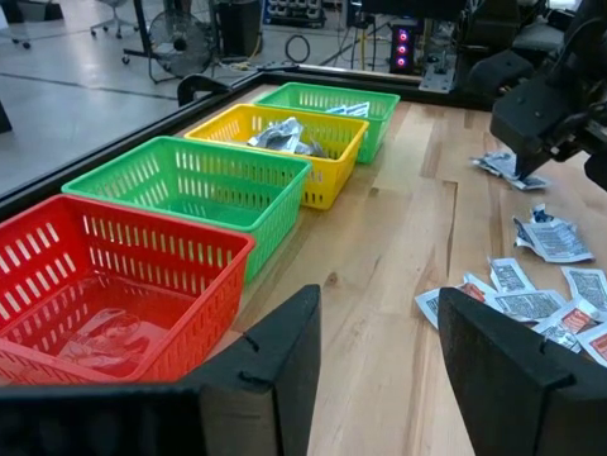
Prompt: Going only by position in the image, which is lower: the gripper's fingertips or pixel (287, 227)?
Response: the gripper's fingertips

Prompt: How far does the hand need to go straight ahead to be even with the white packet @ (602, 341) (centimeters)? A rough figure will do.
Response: 14

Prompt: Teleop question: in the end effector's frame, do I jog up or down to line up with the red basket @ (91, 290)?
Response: down

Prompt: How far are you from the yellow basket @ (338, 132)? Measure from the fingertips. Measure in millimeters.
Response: 397

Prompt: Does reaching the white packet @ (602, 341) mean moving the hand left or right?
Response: right

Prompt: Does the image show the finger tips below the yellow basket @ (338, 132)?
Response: yes

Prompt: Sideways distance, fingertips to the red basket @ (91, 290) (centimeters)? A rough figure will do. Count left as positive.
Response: 20

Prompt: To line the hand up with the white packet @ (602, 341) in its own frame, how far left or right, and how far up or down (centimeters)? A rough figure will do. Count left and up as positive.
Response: -16, -11

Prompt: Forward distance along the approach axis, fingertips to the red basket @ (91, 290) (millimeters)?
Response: 169

